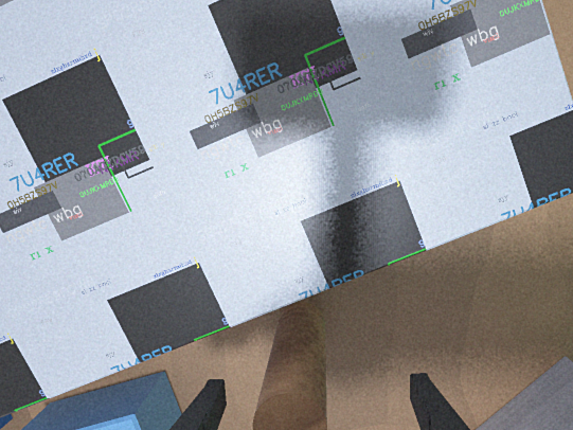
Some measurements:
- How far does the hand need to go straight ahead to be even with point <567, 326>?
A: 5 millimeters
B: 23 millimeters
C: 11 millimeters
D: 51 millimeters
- D
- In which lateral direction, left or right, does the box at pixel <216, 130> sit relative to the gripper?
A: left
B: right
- A
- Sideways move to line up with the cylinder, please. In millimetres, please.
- left 7 millimeters
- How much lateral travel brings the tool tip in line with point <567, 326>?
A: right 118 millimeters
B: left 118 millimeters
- A
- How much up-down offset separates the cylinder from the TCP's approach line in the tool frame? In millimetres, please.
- up 11 millimeters
